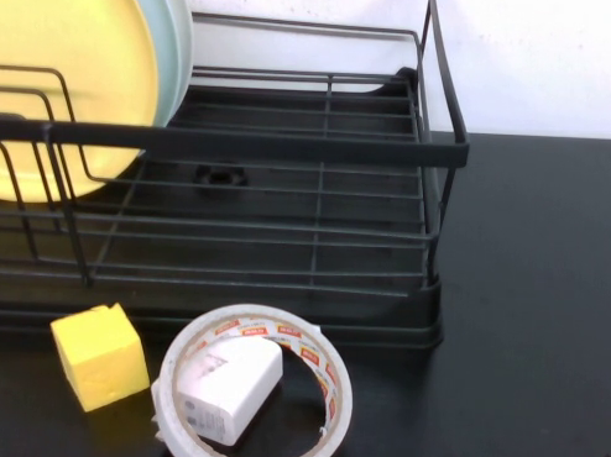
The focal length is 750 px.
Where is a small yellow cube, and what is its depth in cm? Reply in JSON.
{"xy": [99, 345], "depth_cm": 38.3}
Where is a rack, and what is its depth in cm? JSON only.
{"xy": [288, 192], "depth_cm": 53.8}
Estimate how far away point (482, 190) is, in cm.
57.4
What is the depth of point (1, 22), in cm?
47.9
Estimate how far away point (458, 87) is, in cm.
66.6
